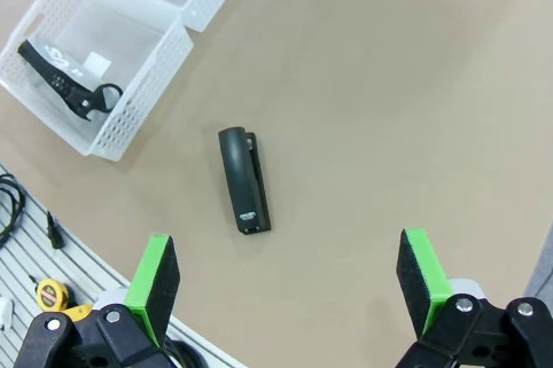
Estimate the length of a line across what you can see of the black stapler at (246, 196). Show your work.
True size ≈ 11.6 cm
Endpoints: (235, 128), (253, 233)
Size in pixels = √((253 − 235)² + (233 − 128)²) = 107 px
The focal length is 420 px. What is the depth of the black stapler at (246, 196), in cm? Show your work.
Distance = focal length × true size ÷ size in pixels = 420 × 11.6 ÷ 107 = 45.5 cm
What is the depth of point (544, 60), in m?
0.456
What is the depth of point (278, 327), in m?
0.418
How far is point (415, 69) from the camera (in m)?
0.489
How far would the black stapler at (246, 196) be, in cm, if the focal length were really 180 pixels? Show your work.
Distance = focal length × true size ÷ size in pixels = 180 × 11.6 ÷ 107 = 19.5 cm
